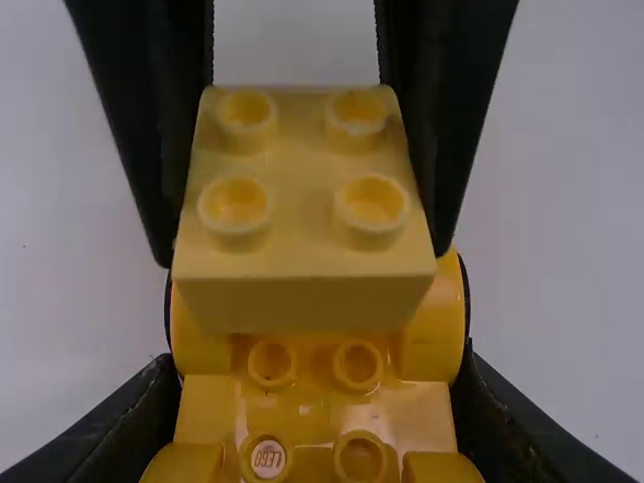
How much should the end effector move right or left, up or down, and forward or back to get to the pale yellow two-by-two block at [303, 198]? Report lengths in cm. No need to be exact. left 0, up 5 and back 1
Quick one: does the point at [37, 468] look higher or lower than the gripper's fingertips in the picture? lower
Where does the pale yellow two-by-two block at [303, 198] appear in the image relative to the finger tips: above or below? above
